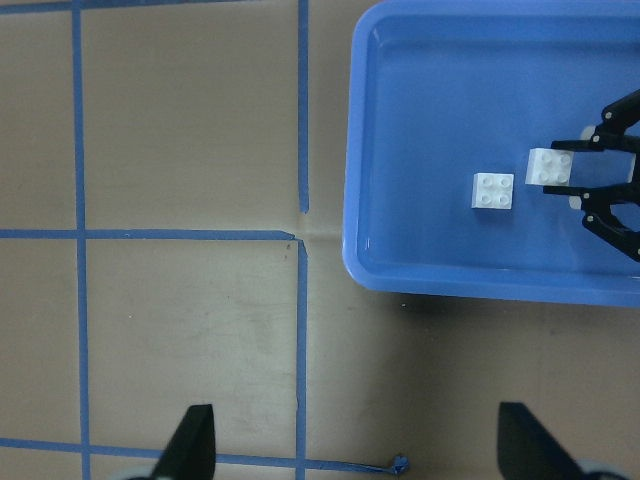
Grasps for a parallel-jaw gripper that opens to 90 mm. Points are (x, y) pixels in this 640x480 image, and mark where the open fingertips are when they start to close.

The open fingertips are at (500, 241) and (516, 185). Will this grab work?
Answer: No

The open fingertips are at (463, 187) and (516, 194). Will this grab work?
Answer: Yes

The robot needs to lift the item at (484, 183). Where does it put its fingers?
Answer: [[460, 189], [518, 193]]

